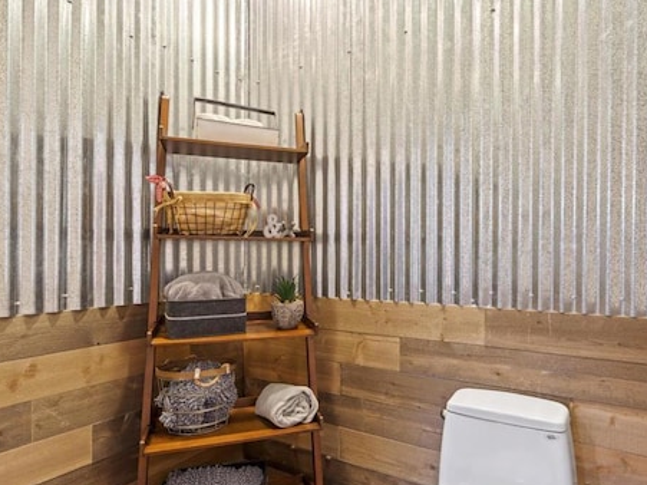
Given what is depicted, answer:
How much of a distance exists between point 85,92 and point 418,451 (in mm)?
1956

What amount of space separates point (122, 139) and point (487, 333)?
65.9 inches

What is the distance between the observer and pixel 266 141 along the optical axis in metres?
2.01

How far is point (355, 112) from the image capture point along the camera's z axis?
209 centimetres

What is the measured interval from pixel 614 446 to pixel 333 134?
1719mm

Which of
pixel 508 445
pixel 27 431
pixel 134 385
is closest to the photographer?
pixel 508 445

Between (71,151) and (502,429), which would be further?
(71,151)

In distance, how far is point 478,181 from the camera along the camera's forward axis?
173cm

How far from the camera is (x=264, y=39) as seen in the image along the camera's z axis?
7.80 ft

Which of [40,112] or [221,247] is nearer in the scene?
[40,112]

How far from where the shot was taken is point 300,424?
6.14ft

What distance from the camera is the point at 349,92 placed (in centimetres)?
211

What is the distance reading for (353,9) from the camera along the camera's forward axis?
6.90 ft

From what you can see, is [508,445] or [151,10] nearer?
[508,445]

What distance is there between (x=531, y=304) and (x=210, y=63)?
1.83 m

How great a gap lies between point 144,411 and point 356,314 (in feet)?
3.08

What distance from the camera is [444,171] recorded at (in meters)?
1.82

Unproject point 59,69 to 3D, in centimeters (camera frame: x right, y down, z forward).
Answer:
(-94, -62, 176)

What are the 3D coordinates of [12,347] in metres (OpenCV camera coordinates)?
(-1.04, 0.36, 1.64)

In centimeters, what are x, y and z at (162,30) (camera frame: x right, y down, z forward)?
(-70, -93, 211)

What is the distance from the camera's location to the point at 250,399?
2124 mm

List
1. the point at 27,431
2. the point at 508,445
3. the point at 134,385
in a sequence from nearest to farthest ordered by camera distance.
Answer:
the point at 508,445 < the point at 27,431 < the point at 134,385

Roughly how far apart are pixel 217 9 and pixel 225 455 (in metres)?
2.22
